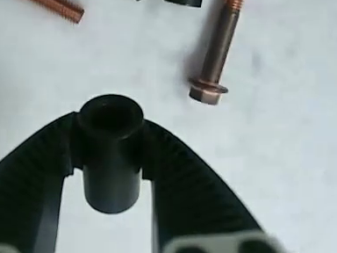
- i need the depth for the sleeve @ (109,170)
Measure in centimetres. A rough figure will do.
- 12 centimeters
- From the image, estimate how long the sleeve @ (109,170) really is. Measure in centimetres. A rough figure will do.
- 4 centimeters
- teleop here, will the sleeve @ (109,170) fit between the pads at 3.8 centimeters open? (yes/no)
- yes
